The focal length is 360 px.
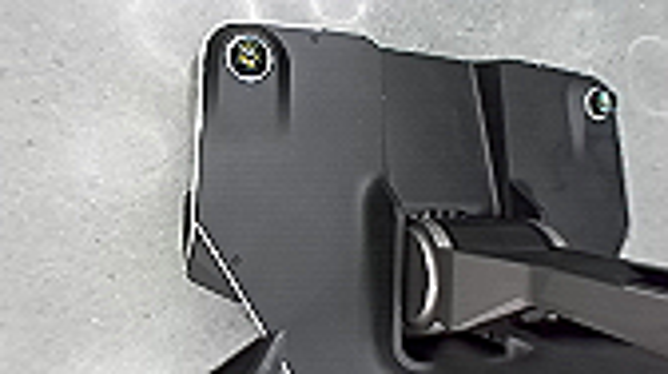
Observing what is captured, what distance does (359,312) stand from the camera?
41.4cm

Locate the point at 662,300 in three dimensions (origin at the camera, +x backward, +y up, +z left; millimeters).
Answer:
(-207, -65, -189)

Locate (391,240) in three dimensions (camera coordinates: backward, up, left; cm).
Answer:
(-42.1, -6.3, -6.7)

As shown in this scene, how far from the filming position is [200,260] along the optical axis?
0.411 metres

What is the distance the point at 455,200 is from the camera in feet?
1.692

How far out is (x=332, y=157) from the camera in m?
0.442

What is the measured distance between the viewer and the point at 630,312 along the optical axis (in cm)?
22.0

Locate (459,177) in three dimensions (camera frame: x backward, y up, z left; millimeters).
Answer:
(-528, 15, -183)

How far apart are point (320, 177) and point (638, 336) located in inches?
12.31

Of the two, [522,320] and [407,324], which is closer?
[522,320]

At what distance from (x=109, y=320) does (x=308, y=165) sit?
1.696 feet

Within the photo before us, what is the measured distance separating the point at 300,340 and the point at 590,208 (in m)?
0.475

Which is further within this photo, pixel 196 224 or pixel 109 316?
pixel 109 316

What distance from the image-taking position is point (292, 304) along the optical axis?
40.2cm

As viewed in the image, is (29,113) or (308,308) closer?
(308,308)

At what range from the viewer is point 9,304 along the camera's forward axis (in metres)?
0.618

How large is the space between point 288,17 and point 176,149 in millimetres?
347

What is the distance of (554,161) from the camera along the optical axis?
539 mm

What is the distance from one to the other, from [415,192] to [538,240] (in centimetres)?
15.9

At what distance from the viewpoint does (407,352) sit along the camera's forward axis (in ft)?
1.404

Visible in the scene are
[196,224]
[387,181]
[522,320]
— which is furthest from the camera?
[387,181]

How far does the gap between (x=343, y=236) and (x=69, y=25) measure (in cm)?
62.9

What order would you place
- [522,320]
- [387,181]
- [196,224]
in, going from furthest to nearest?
[387,181], [196,224], [522,320]
